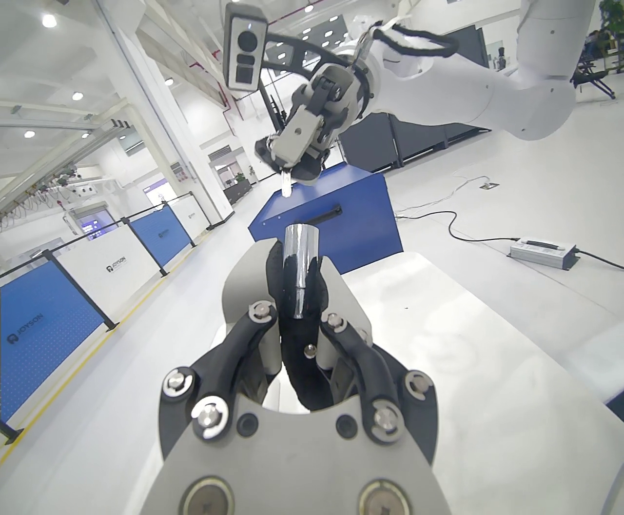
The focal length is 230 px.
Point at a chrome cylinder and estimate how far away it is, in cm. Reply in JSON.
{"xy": [302, 238], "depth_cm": 12.8}
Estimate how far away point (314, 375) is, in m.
0.11
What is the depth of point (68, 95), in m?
4.30
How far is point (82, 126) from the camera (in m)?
4.62
